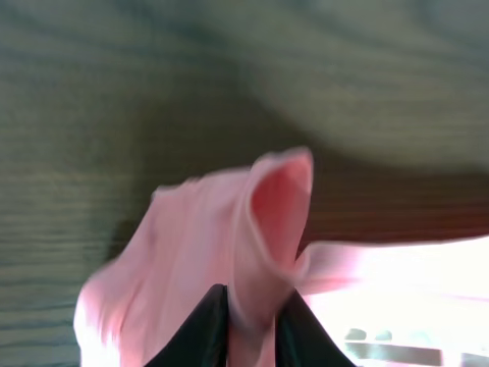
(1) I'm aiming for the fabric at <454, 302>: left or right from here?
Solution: I'd say right.
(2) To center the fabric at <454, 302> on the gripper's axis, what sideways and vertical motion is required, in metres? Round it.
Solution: The gripper should go 0.13m right and 0.09m down.
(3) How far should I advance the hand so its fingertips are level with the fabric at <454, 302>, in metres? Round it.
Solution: The fabric at <454, 302> is 0.08m ahead.
